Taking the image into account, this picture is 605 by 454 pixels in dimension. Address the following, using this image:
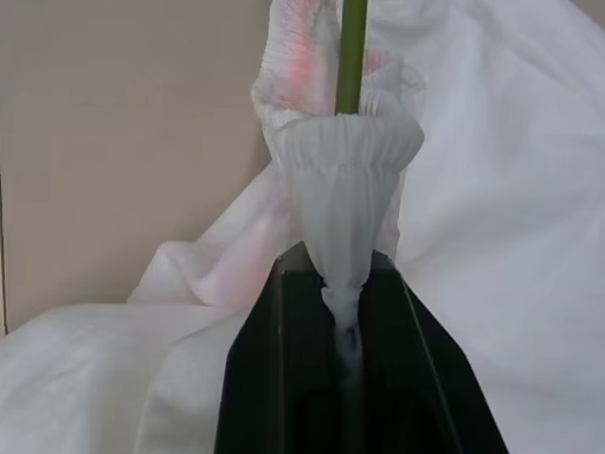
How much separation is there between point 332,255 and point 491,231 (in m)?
0.155

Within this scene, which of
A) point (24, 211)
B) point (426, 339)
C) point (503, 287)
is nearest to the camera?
point (426, 339)

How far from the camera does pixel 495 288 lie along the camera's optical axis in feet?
0.652

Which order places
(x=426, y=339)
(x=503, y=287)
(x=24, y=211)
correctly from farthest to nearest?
(x=24, y=211), (x=503, y=287), (x=426, y=339)

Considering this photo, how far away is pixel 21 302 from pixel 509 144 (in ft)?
0.829

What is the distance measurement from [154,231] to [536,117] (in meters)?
0.186

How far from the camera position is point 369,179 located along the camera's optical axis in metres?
0.072

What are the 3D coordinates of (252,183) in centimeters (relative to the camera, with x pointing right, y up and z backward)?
(-2.3, 2.1, -21.9)

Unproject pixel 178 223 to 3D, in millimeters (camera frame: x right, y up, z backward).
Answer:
(-61, 2, -226)

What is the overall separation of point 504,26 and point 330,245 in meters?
0.194

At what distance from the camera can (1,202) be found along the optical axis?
25.4 cm

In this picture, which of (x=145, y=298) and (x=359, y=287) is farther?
(x=145, y=298)

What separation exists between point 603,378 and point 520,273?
0.166 feet

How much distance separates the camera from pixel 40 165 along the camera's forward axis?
10.05 inches

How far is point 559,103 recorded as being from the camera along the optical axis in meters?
0.214

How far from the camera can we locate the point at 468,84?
0.704ft

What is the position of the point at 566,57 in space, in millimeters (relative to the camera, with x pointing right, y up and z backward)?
(121, 78, -218)

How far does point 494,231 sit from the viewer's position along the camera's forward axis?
0.204m

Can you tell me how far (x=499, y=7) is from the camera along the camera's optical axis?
0.214 meters

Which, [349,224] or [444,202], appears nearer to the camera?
[349,224]

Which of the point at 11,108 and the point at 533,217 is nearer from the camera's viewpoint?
the point at 533,217

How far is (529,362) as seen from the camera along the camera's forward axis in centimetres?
19.2

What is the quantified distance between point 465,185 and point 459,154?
1.5 centimetres
